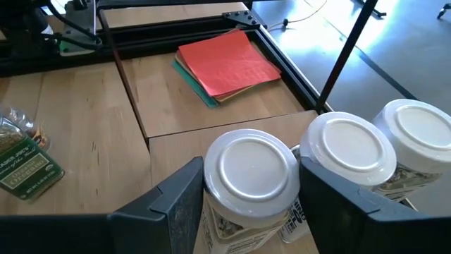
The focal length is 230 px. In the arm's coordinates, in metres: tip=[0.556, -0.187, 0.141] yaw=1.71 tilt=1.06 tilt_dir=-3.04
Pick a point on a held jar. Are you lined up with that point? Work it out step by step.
Held jar: at (251, 166)
Where the gripper would land, going straight down: (251, 167)
Gap right in the picture ≈ -0.001 m
Gap up in the picture ≈ -0.003 m
Picture right, in the arm's axes = (cos(yaw), sin(yaw)) = (cos(1.71), sin(1.71)) = (-0.139, 0.990)
Picture up, in the arm's axes = (-sin(yaw), cos(yaw)) = (-0.990, -0.139)
Move = gap right × picture right + gap up × picture up = -0.001 × (-0.139, 0.990) + (-0.003) × (-0.990, -0.139) = (0.003, -0.001) m
Target = tip + move = (0.556, -0.187) + (0.003, -0.001) = (0.559, -0.188) m
Length of the move = √(0.003² + (-0.001)²) = 0.003 m
Lined up (within 0.02 m)? 0.003 < 0.02, so yes
